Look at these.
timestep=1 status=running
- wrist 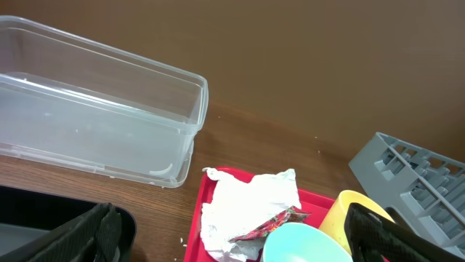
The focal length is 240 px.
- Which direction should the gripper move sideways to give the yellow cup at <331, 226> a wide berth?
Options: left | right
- left
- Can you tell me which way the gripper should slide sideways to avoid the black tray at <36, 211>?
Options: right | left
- right
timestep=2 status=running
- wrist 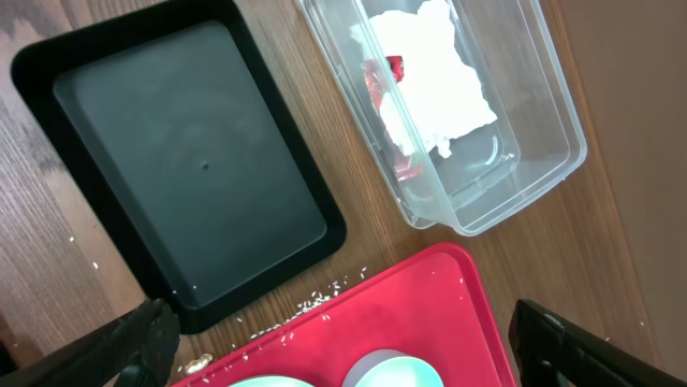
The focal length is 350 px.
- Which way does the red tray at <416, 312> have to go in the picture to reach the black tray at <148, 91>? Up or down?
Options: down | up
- up
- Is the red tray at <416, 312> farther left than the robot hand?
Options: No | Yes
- No
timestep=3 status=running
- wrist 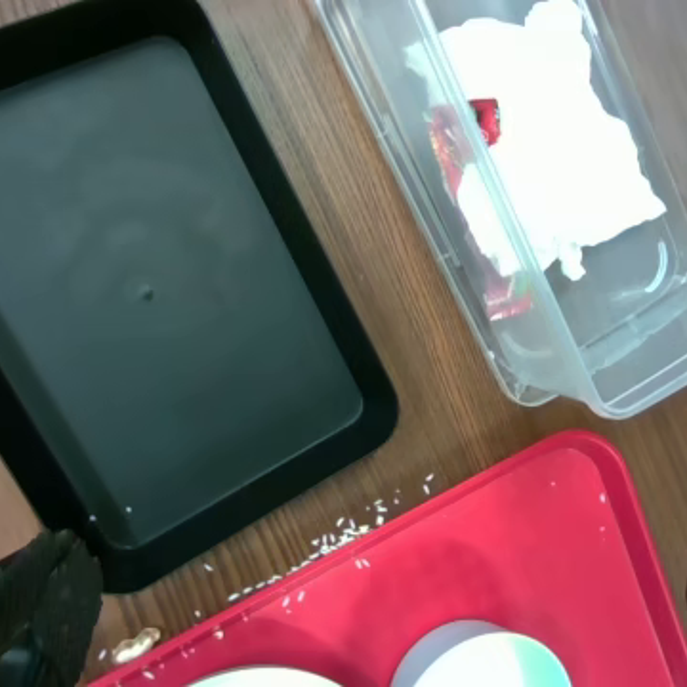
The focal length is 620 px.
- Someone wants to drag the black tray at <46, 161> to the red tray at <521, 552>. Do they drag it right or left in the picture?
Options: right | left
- right
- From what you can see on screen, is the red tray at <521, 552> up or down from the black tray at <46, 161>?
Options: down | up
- down
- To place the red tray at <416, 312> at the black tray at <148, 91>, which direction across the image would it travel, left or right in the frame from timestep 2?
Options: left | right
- left
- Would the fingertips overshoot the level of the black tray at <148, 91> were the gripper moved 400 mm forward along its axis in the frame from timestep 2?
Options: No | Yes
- Yes
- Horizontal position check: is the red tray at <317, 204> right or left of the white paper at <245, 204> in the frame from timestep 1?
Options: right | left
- right
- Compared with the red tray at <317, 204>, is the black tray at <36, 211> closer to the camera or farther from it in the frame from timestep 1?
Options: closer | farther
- closer
